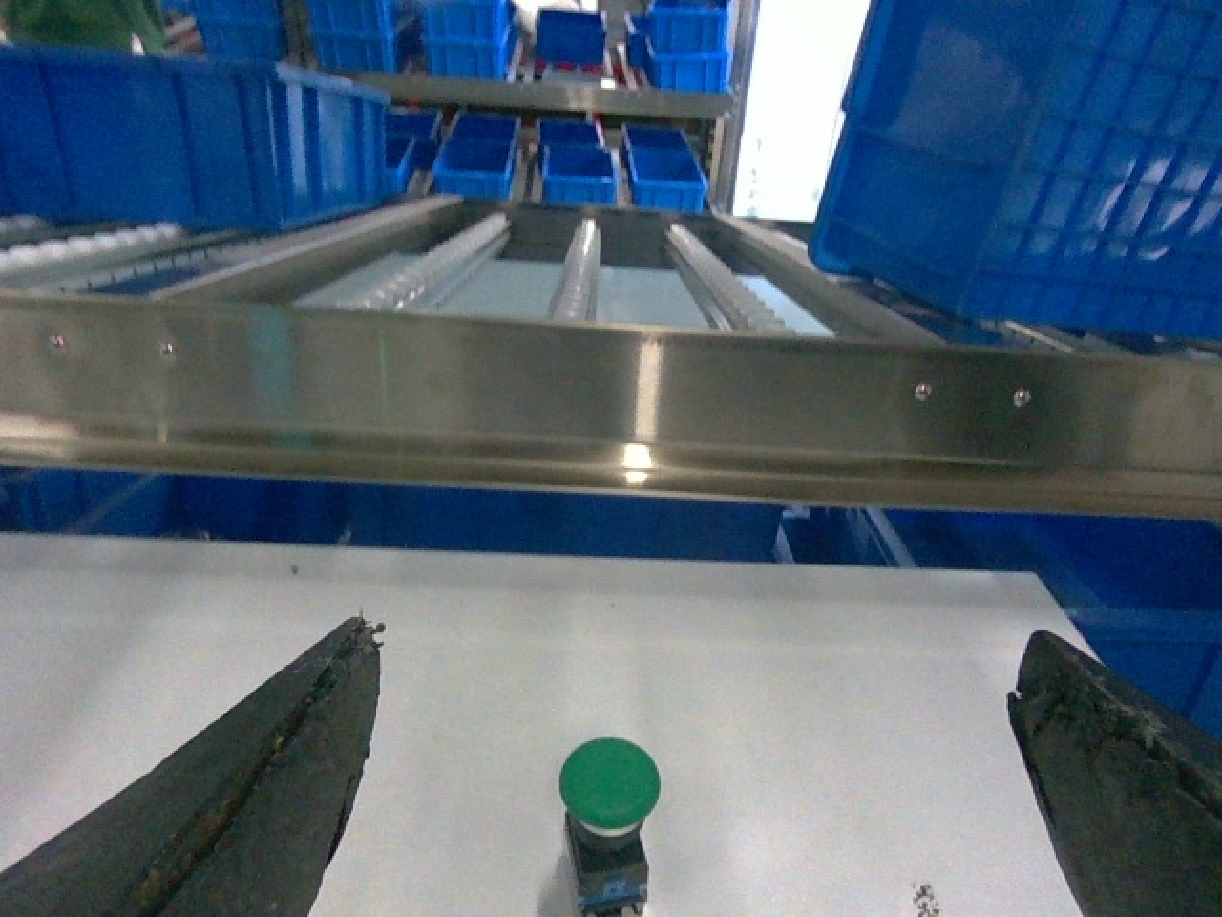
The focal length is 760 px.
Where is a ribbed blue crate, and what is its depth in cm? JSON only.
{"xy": [1024, 170], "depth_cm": 44.2}
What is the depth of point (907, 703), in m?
0.43
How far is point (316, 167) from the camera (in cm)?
96.4
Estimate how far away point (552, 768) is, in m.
0.38
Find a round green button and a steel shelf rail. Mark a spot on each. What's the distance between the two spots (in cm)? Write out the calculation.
Round green button: at (608, 774), depth ≈ 28.3 cm
Steel shelf rail: at (107, 381), depth ≈ 41.3 cm
Gap across the image ≈ 32.1 cm
Depth gap = 41.3 - 28.3 = 13.0 cm
Distance = sqrt(gap across the image^2 + depth gap^2) = sqrt(32.1^2 + 13.0^2) = 34.6 cm
